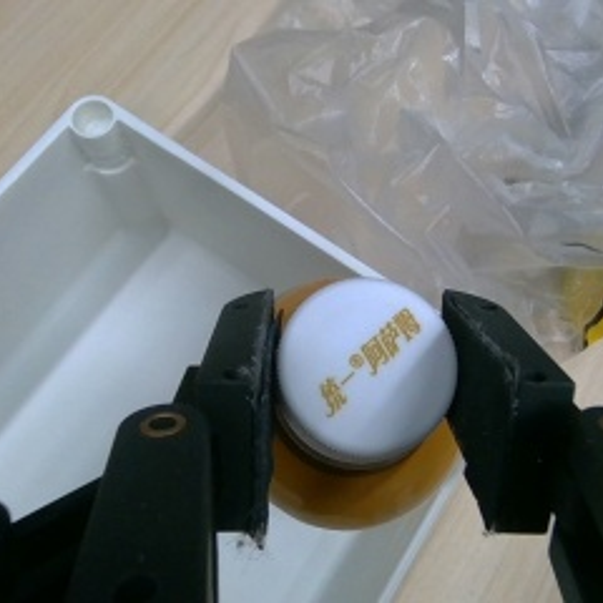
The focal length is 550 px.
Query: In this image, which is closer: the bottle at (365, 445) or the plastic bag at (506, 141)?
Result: The bottle.
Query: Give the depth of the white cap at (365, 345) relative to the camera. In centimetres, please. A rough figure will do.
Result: 9 centimetres.
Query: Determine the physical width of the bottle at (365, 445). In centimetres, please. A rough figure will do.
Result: 3 centimetres.
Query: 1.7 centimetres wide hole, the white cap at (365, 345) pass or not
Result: No.
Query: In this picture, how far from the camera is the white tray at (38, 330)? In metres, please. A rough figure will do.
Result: 0.26 metres.
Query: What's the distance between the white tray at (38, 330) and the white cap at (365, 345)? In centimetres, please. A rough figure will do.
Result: 22 centimetres.
